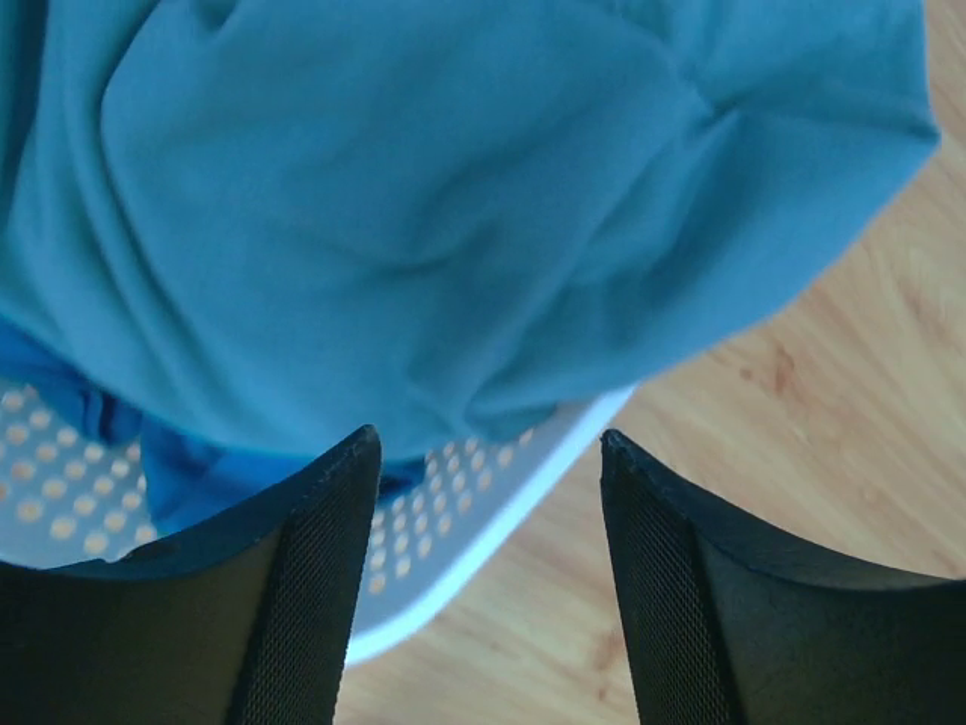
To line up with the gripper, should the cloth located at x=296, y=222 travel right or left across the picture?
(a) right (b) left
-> (a)
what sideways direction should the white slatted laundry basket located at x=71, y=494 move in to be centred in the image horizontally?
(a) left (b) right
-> (b)
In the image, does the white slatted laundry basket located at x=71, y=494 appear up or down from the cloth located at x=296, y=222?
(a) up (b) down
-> (b)
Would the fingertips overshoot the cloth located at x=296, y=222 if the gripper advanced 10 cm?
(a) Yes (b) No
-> (a)
